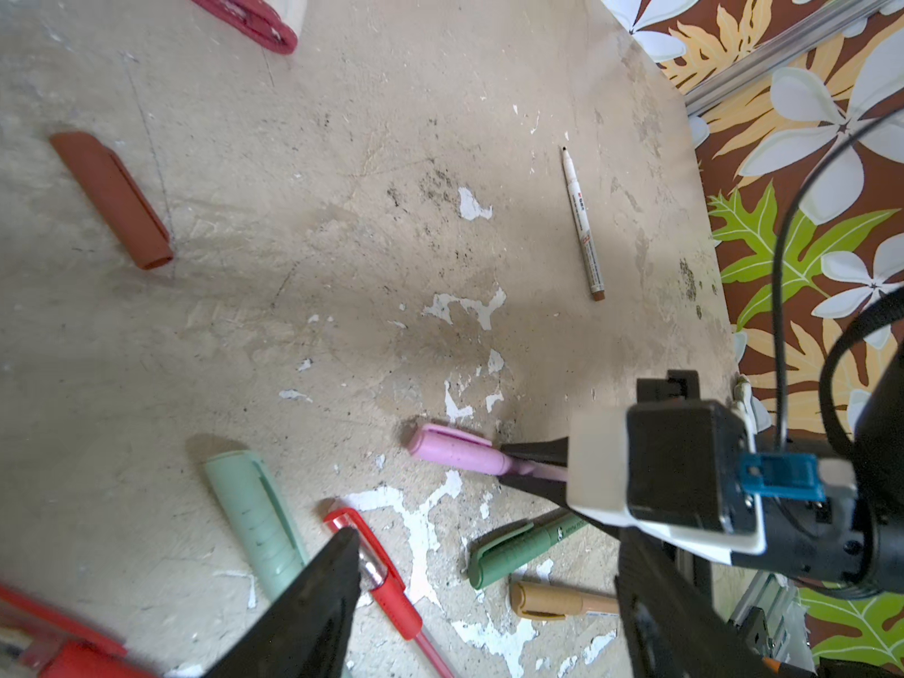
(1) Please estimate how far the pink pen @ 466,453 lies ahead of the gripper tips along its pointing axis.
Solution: 9 centimetres
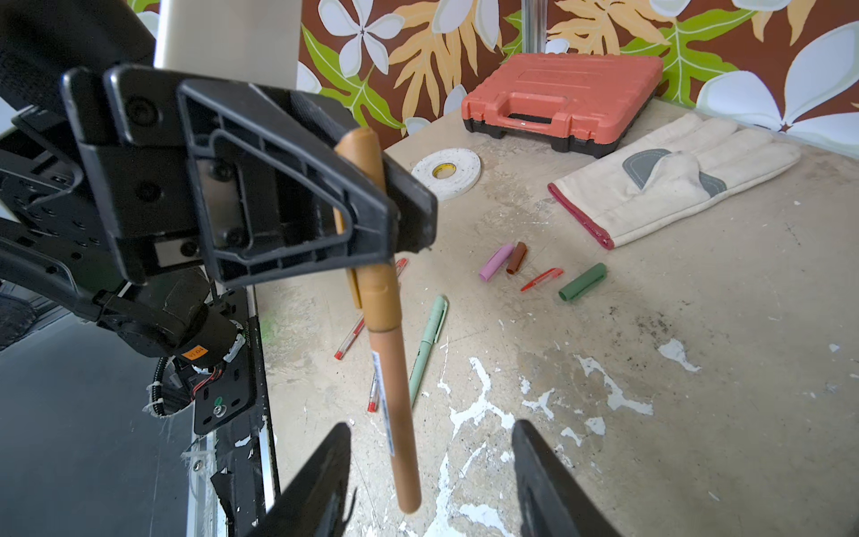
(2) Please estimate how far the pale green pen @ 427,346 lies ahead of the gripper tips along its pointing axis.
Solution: 20 centimetres
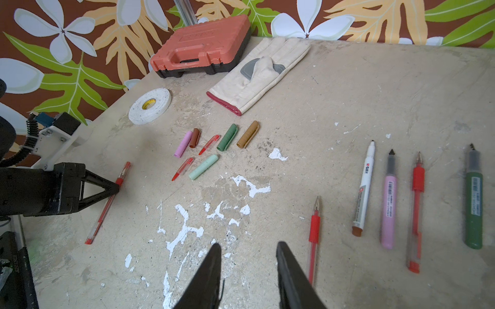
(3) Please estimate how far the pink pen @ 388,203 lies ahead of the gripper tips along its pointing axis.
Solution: 9 centimetres
